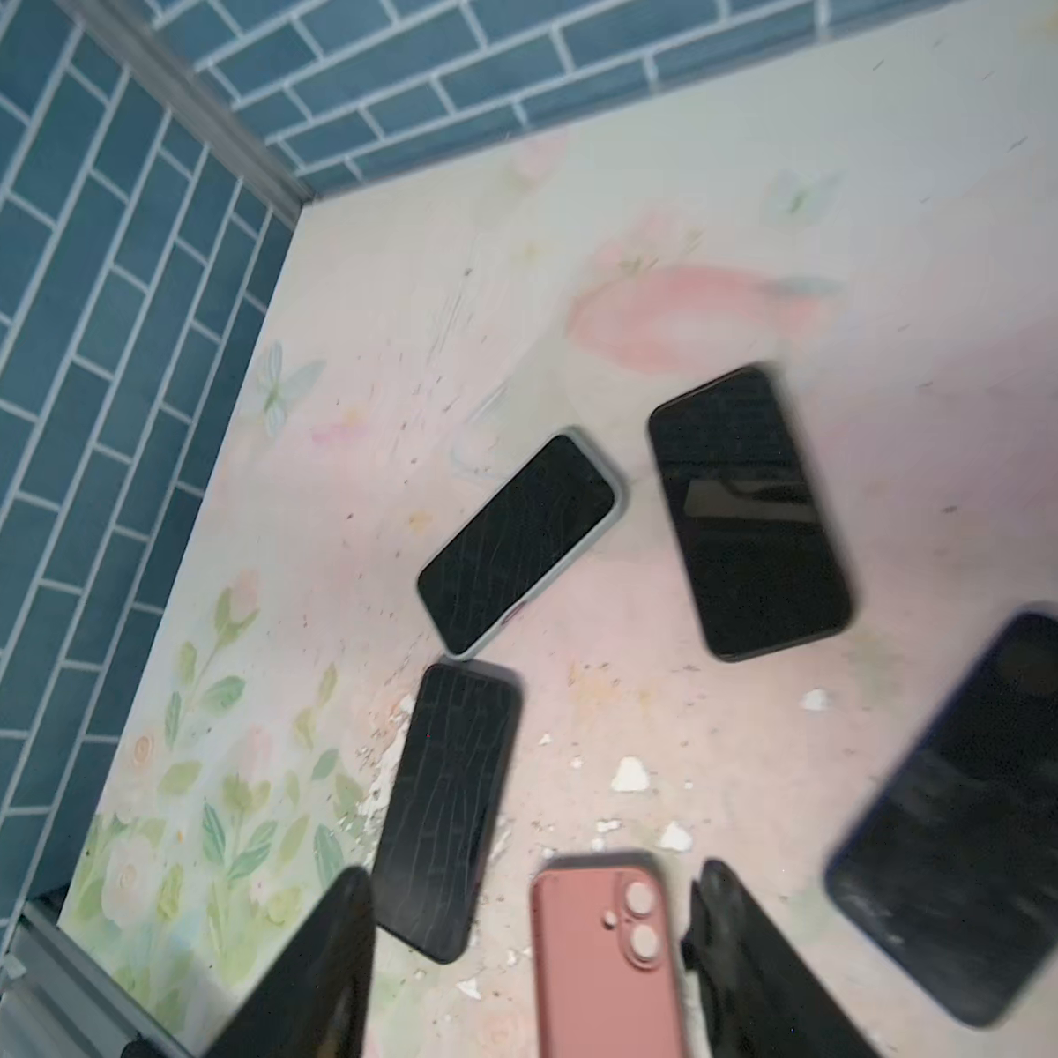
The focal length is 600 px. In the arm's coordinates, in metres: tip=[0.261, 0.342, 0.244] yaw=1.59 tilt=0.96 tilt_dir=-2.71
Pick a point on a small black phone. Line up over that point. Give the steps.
Small black phone: at (453, 765)
Going straight down, the gripper lands at: (762, 834)
Offset right in the image ≈ -0.171 m
Offset up in the image ≈ 0.034 m
Image right, in the arm's axes = (cos(yaw), sin(yaw)) = (cos(1.59), sin(1.59)) = (-0.019, 1.000)
Image up, in the arm's axes = (-sin(yaw), cos(yaw)) = (-1.000, -0.019)
Move = offset right * image right + offset up * image up = -0.171 * (-0.019, 1.000) + 0.034 * (-1.000, -0.019) = (-0.031, -0.172) m
Goal = tip + move = (0.261, 0.342) + (-0.031, -0.172) = (0.230, 0.170) m
Length of the move = sqrt((-0.031)^2 + (-0.172)^2) = 0.175 m
Lined up to begin with (within 0.02 m)? 0.175 >= 0.02, so no
